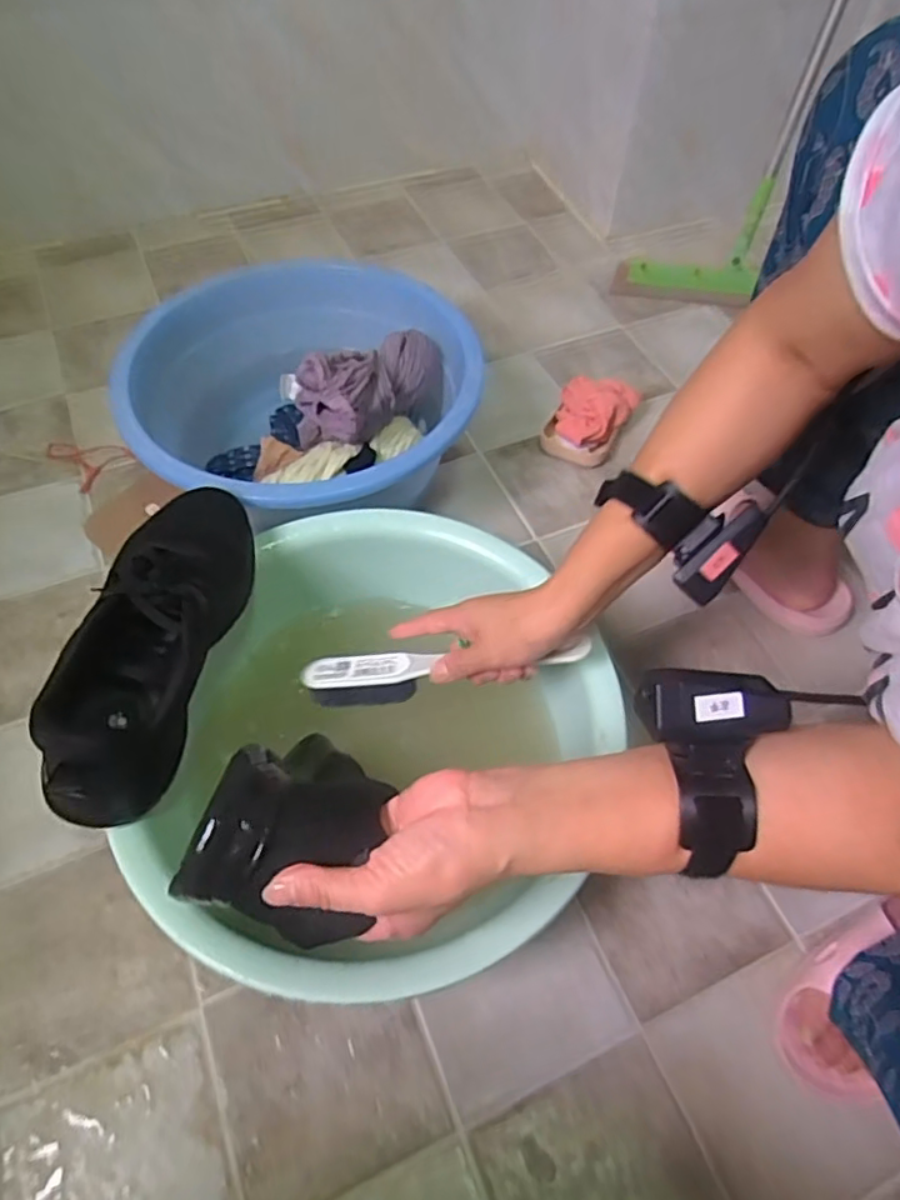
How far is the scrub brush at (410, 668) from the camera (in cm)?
55.0
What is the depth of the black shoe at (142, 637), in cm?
51.4
